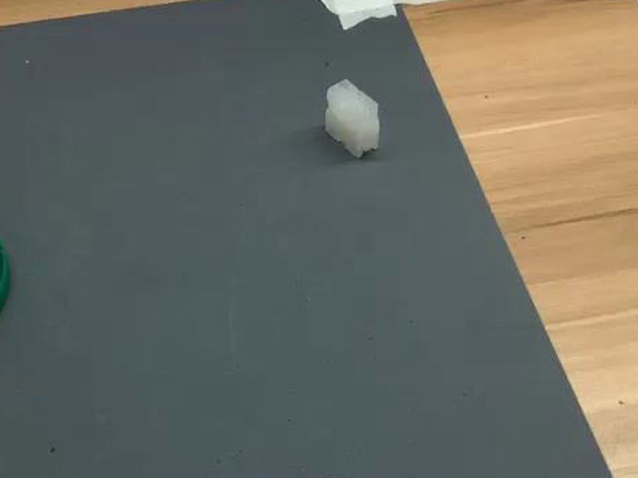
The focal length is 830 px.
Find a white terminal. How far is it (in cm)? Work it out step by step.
Pixel: (353, 114)
Edge pixels: (326, 96), (378, 140)
Span in pixels = sqrt((378 - 326)**2 + (140 - 96)**2) = 68 px
Physical span ~ 3.1 cm
Distance from the camera = focal length * physical span / span in pixels = 830 * 3.1 / 68 = 37.8 cm
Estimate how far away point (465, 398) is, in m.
0.299
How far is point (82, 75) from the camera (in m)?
0.419
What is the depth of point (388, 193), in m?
0.361
